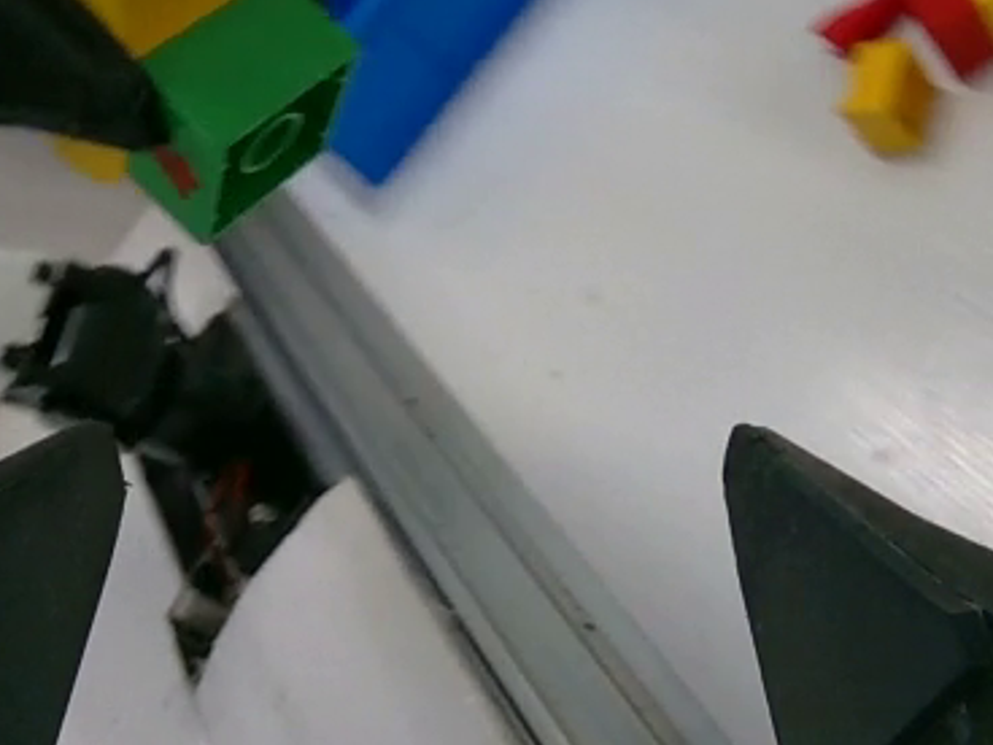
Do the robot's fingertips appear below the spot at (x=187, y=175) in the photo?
yes
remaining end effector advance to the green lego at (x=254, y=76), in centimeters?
4.9
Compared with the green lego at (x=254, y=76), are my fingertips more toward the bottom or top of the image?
bottom
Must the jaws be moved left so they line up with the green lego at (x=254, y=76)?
yes
